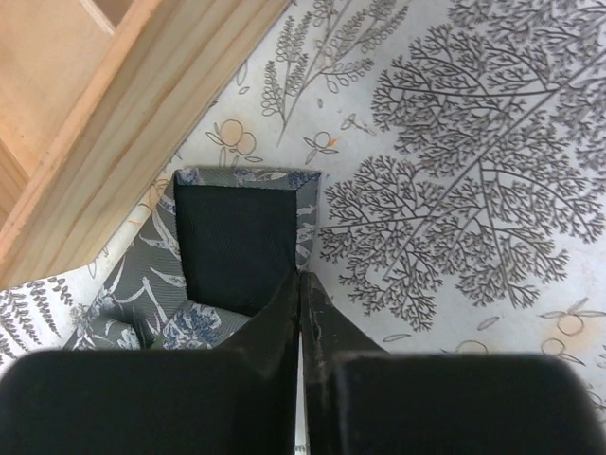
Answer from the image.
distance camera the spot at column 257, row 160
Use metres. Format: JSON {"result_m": 0.153}
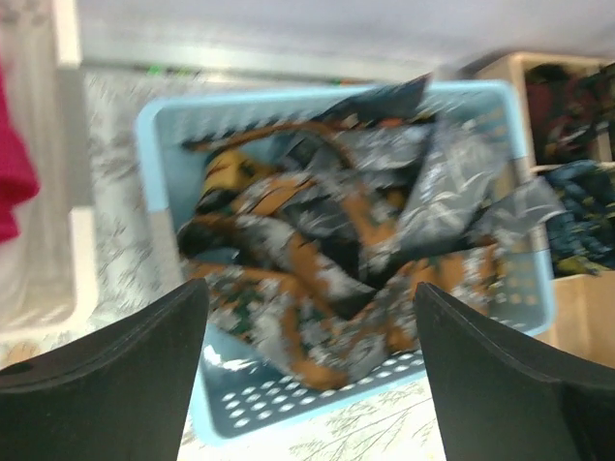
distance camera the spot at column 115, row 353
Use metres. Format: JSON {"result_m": 0.083}
